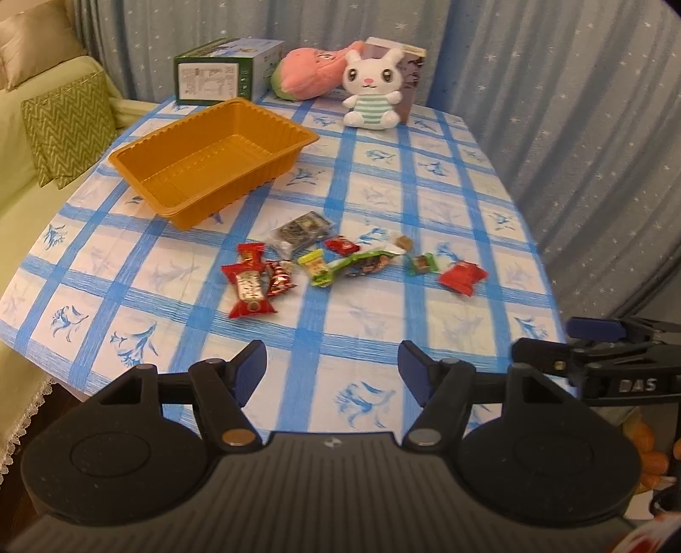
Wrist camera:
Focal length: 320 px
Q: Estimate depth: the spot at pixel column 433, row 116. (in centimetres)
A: 77.1 centimetres
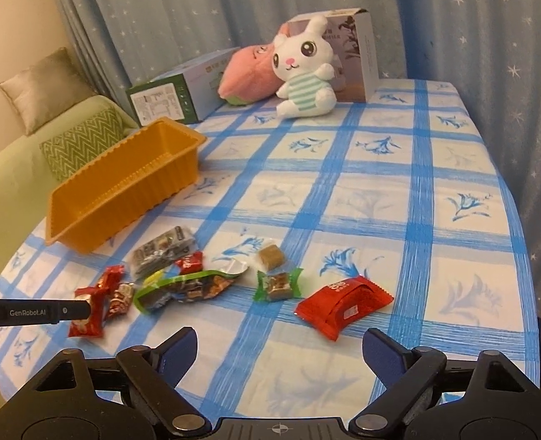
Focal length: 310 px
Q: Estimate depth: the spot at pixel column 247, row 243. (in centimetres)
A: 33.8 centimetres
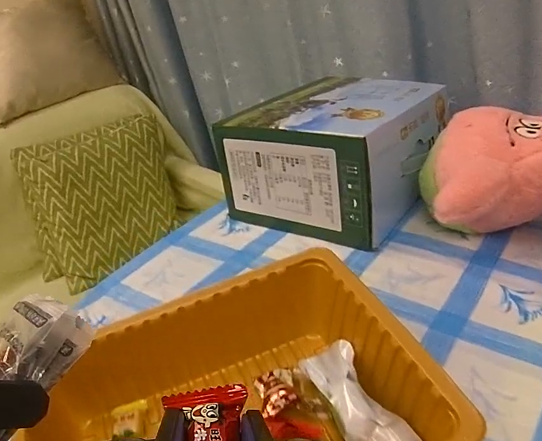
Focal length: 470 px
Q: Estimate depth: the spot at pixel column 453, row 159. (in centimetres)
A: 47.3 centimetres
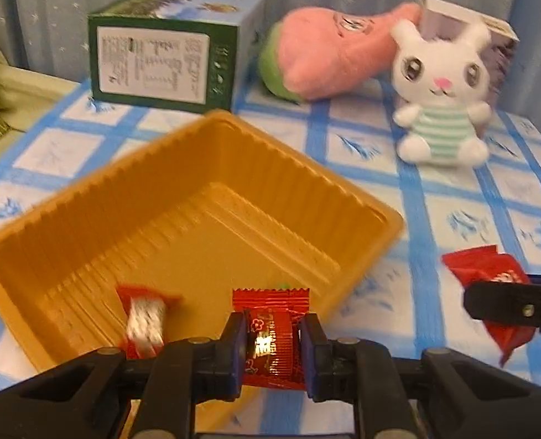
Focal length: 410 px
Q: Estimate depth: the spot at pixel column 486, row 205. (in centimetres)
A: 45.7 centimetres
